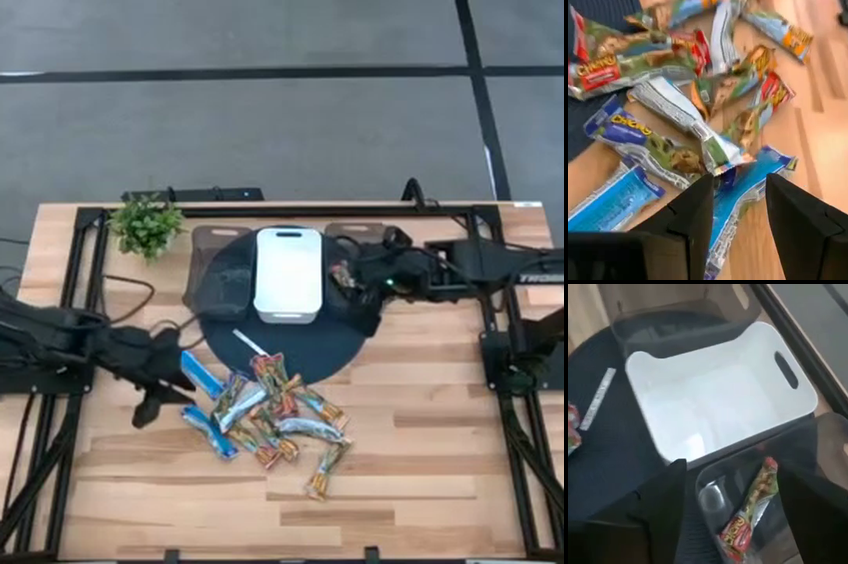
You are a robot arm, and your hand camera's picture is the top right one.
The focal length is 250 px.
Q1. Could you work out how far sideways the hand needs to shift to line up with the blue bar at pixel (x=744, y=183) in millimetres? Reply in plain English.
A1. Looks like 11 mm right.

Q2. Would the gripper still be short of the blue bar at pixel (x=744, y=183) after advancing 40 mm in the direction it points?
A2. yes

